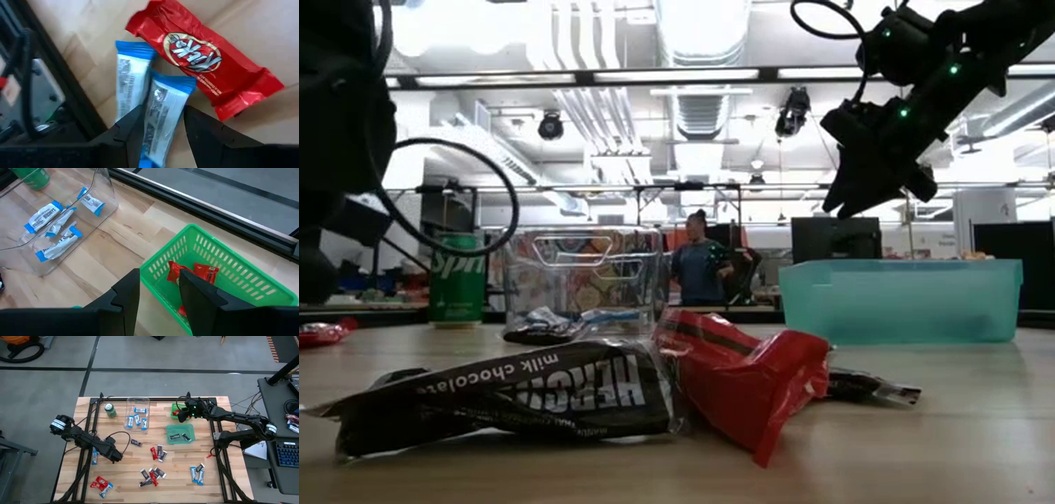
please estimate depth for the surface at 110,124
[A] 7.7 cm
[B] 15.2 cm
B

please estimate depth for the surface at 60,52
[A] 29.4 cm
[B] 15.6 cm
B

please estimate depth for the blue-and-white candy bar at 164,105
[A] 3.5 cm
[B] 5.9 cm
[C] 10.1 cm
C

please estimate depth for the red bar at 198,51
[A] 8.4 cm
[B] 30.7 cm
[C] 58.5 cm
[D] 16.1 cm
A

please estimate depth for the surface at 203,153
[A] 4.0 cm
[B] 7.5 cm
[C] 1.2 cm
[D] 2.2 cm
B

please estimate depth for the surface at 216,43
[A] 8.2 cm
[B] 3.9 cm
A

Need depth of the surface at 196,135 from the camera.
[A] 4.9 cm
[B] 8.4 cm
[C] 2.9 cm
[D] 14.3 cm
B

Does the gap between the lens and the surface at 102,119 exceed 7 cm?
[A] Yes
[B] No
A

